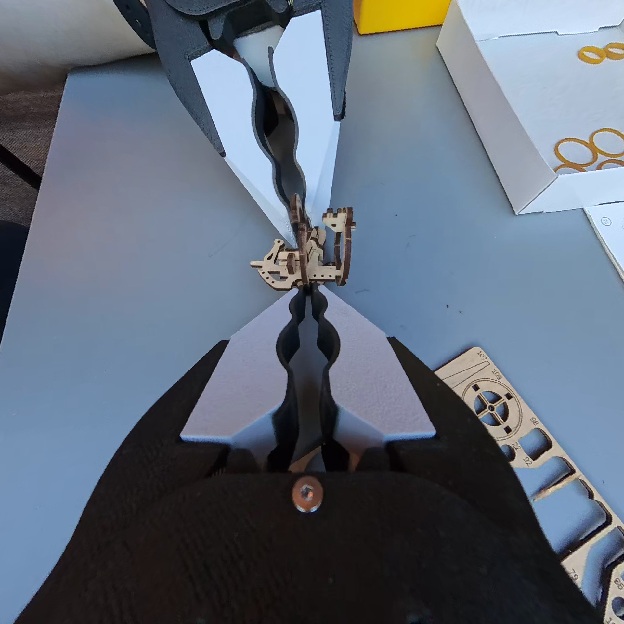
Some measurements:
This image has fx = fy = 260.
Input: What's the camera depth reading for point column 286, row 139? Reply in plain English.
Output: 201 millimeters, roughly.
Input: Identify whichever of point column 598, row 256 and point column 310, row 50 lies farther from the camera. Reply in plain English.
Output: My answer is point column 598, row 256.
Input: camera to point column 370, row 24 longer than camera to point column 30, row 483?
Output: Yes.
Input: Give me the range from the camera to point column 230, row 549. Reply in plain English.
Output: That's 43 millimeters.
Input: I want to know how far point column 30, row 483 is from point column 598, row 256. Reply in plain English.
Output: approx 349 millimeters
Input: Checking: how far is point column 370, row 24 from point column 310, row 50? Reply in plain English.
Output: Best guess: 185 millimeters.
Input: What's the distance from my viewpoint to point column 32, row 490? Reply in plain English.
Output: Estimated at 130 millimeters.
Input: Tell me how far it is between point column 230, row 549 and point column 32, row 490. Reply in plain English.
Output: I'd say 160 millimeters.
